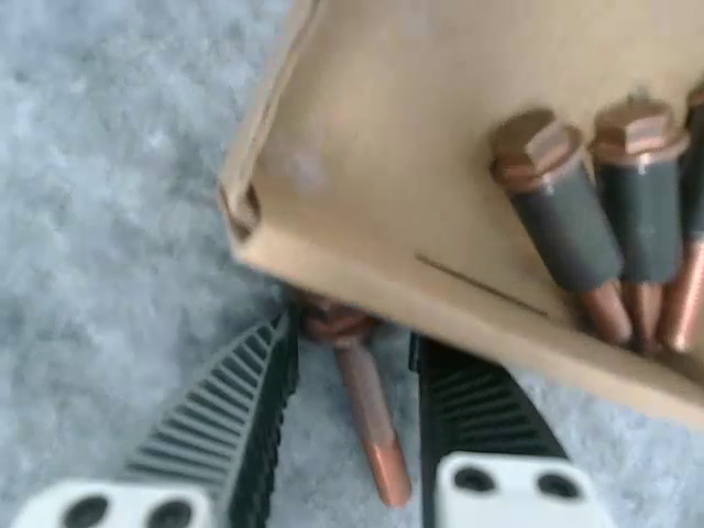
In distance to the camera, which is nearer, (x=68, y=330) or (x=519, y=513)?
(x=519, y=513)

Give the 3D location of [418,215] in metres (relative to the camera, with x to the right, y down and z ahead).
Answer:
(0.017, -0.013, 0.124)

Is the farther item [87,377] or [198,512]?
[87,377]

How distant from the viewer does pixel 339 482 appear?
0.143m

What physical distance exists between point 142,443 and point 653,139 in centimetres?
12.8

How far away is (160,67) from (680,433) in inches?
7.49

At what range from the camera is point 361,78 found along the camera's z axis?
0.365 feet

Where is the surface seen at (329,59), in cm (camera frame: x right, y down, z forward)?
(-0.5, -4.5, 10.8)

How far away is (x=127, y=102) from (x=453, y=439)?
0.308 ft

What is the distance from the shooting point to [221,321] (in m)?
0.123

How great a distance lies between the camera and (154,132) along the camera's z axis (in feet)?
0.357

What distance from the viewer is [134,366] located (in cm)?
12.2

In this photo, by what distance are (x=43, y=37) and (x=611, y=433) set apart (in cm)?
18.5

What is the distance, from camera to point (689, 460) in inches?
6.74

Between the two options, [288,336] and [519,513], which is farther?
[288,336]

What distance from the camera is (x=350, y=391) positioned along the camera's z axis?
127 millimetres

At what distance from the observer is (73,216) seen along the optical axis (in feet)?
0.360

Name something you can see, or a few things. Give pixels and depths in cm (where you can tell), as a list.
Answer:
- bare copper bolt (369, 425): 12.9 cm
- cardboard box (441, 297)
